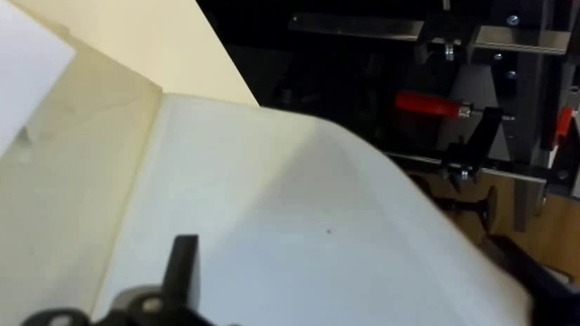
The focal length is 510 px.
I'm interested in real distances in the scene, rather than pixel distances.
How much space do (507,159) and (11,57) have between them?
0.570m

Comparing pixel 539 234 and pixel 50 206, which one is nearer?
pixel 50 206

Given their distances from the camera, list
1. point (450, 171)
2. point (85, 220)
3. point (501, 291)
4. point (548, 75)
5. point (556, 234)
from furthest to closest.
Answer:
point (556, 234), point (450, 171), point (548, 75), point (85, 220), point (501, 291)

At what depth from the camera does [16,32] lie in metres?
0.155

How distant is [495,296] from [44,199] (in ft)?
0.502

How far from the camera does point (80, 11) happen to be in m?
0.225

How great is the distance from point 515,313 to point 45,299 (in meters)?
0.162

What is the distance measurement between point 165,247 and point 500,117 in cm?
50.3

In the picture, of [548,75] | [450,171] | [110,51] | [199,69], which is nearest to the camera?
[110,51]

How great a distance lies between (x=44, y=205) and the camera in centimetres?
18.1

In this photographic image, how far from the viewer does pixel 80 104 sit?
0.189 metres

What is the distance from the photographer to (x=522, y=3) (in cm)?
40.6

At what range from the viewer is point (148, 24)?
26.2cm

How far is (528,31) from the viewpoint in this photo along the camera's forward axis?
40.6 centimetres

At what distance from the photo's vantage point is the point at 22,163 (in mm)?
169

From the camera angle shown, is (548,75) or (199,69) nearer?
(199,69)

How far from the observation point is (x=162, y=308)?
0.109 m

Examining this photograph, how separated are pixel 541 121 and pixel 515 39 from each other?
17.0cm

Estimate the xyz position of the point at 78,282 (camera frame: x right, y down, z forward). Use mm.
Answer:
(-87, 50, 203)

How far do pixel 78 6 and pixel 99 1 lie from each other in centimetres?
1.3

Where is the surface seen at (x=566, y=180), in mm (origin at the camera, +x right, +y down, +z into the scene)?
(273, 19, 541)

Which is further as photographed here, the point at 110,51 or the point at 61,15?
the point at 110,51

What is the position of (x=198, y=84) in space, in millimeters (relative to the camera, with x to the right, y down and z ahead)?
(-55, -47, 306)
